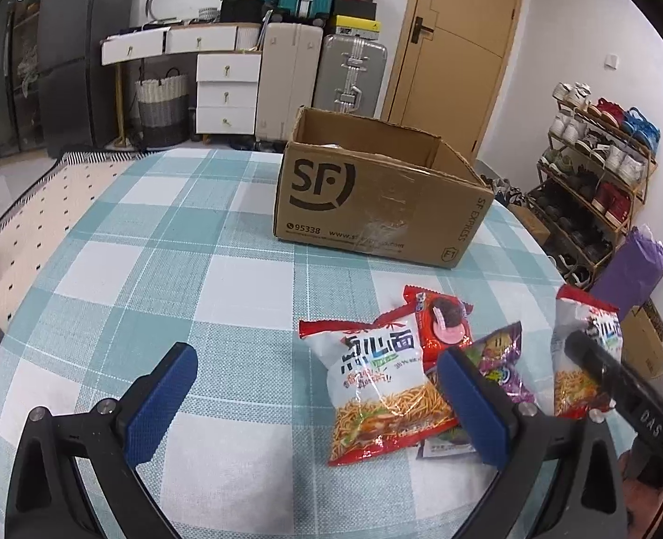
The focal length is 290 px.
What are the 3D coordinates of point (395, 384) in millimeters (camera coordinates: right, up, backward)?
(42, -74, -172)

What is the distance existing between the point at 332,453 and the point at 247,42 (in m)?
1.925

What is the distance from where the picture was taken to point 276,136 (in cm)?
169.2

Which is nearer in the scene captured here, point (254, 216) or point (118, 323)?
point (118, 323)

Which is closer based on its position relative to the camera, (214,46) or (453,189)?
(453,189)

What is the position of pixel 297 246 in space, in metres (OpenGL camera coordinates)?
(-0.036, 0.024, -0.303)

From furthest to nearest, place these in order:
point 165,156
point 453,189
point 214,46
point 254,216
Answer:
point 214,46 > point 165,156 > point 254,216 > point 453,189

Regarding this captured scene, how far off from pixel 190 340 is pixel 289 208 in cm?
15.3

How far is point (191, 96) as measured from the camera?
5.344ft

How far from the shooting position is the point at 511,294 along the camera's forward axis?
0.320 m

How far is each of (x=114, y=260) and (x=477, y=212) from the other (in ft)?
1.222

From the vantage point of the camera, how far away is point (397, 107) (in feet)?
6.967

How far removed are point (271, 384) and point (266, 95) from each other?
5.819 ft

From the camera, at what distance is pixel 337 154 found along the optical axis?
0.779ft

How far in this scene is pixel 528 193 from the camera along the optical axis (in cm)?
186.6

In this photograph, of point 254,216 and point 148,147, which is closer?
point 254,216

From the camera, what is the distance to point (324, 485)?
0.474 ft

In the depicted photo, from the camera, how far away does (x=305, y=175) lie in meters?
0.252

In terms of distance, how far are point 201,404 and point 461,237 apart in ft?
0.936

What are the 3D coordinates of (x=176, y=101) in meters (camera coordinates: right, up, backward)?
(-1.048, 1.148, -1.518)

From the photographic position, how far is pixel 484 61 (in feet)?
5.898

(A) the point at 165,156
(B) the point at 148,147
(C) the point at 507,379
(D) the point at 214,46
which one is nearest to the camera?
(C) the point at 507,379

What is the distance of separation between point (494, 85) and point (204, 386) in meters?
3.003
